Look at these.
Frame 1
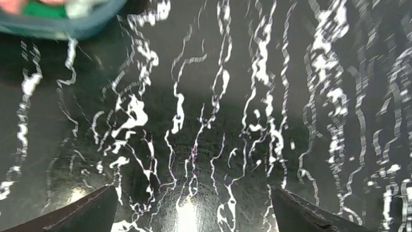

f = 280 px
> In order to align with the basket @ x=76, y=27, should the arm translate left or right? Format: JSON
{"estimate": "left"}
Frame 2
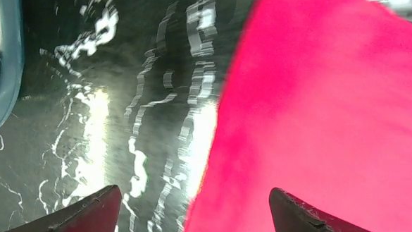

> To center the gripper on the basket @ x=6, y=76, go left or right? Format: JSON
{"estimate": "left"}
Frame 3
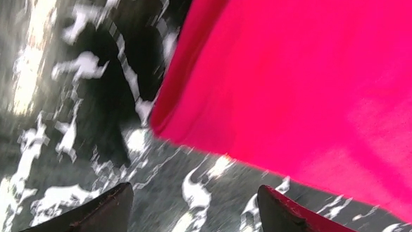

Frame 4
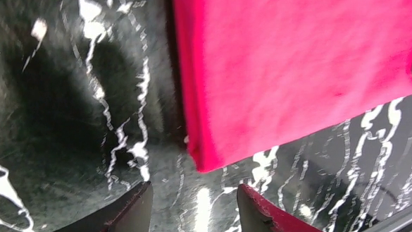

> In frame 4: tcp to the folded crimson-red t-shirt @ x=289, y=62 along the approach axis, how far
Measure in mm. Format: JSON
{"estimate_mm": 53}
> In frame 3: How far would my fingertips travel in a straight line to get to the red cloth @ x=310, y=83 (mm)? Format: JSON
{"estimate_mm": 87}
